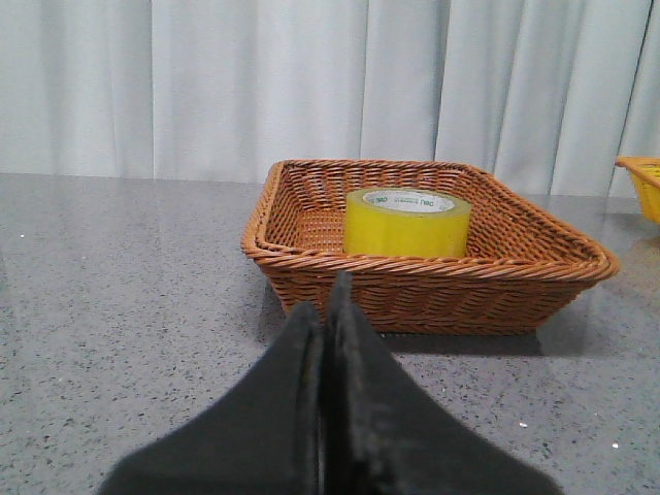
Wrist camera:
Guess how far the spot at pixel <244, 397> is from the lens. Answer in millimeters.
73
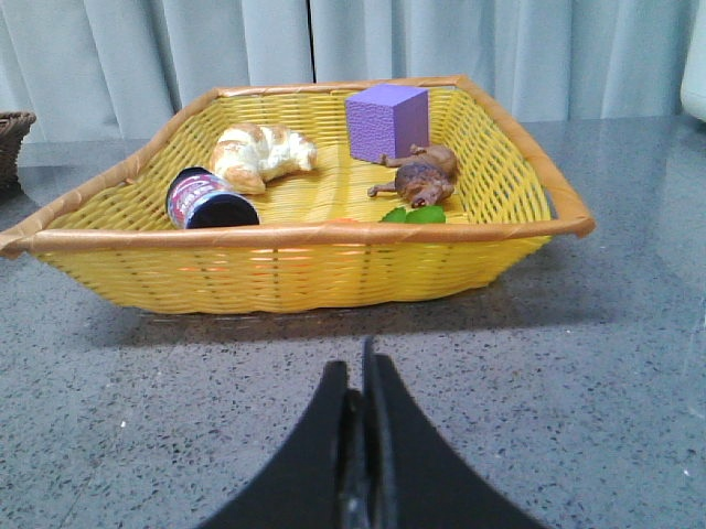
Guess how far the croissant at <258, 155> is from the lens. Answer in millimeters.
488
